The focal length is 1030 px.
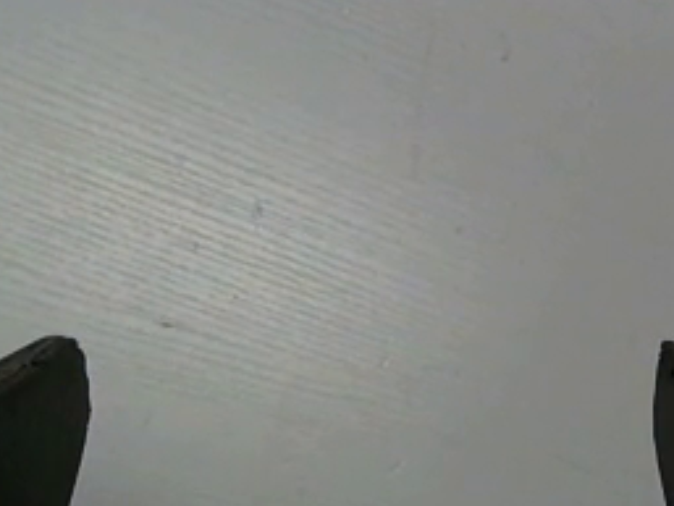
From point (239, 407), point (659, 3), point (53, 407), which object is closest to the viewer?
point (53, 407)

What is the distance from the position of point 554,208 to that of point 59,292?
7.61 inches

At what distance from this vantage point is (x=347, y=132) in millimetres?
387

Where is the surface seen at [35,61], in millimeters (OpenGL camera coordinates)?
(-101, 65, -354)

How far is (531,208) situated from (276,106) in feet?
0.360

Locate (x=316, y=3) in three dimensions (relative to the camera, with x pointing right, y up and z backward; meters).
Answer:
(-0.008, 0.094, -0.388)

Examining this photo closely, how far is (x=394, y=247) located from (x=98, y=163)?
0.111m

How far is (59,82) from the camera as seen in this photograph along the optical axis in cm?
35.5

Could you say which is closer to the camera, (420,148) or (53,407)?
(53,407)

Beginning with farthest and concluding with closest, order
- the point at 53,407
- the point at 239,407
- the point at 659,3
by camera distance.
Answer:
the point at 659,3 → the point at 239,407 → the point at 53,407

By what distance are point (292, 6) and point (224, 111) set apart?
4.9 centimetres

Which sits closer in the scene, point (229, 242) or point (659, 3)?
point (229, 242)

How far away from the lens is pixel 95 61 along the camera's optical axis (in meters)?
0.360

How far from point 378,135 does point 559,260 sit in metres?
0.090

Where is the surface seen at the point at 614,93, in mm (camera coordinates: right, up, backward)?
(117, 67, -427)

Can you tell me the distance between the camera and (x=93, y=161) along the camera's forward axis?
357 millimetres

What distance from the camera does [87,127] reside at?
35.7cm

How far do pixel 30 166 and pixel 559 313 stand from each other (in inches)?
8.14

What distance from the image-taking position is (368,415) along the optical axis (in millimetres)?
379

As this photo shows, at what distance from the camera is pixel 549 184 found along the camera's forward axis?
41.3 centimetres

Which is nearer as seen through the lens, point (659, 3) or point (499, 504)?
point (499, 504)

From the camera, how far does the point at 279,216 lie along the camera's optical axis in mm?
376

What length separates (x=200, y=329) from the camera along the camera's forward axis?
0.362 metres
